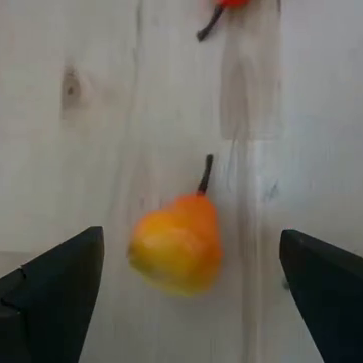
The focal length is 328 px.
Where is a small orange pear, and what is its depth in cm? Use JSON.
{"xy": [177, 245], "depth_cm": 9.9}
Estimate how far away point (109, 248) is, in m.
0.129
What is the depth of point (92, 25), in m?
0.132
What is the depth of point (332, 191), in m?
0.122
